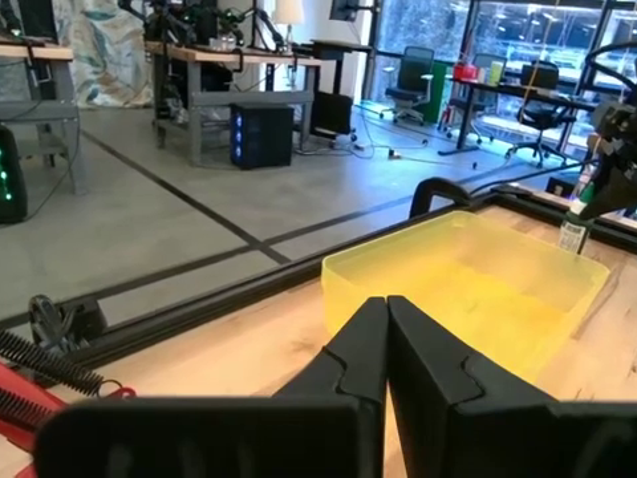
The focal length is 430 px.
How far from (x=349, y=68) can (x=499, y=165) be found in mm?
2018

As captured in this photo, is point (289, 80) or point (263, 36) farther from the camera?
point (289, 80)

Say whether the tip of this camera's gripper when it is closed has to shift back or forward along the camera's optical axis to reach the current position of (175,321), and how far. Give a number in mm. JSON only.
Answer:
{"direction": "forward", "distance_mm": 271}

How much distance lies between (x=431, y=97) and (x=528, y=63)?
4.147 ft

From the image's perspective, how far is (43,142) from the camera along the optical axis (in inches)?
115.67

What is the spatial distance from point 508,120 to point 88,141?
412.4 centimetres

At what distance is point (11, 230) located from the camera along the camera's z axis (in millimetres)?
2334

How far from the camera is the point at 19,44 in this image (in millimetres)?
2287

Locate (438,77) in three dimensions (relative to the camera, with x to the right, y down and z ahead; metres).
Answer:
(1.394, -1.864, 4.887)

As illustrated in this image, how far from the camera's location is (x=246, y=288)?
0.424 meters

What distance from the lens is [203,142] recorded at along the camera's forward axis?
4.265 metres

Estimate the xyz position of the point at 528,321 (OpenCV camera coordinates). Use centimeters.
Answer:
(22.3, 8.8, 43.8)

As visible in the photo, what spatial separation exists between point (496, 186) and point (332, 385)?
0.827 meters

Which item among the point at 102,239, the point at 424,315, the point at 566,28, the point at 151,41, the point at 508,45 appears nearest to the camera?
the point at 424,315

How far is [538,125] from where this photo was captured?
3.923 m

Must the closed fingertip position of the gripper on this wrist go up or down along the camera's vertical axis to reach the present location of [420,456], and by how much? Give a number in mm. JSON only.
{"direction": "down", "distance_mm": 17}

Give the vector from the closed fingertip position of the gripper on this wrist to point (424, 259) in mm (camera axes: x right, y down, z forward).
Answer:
(111, 5, 408)

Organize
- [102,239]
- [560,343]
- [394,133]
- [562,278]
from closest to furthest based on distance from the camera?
[560,343], [562,278], [102,239], [394,133]

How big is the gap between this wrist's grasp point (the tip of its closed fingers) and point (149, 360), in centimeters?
29.6

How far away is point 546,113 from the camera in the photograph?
3.865 meters

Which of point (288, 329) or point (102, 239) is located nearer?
point (288, 329)

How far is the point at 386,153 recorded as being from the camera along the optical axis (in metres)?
4.432

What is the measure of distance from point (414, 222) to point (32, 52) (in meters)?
2.472

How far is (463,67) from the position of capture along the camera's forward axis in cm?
428.8

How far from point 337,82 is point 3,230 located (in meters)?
3.274

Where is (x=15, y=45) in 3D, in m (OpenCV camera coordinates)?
(-1.505, -0.962, 2.246)

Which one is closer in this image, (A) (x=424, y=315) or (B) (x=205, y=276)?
(A) (x=424, y=315)
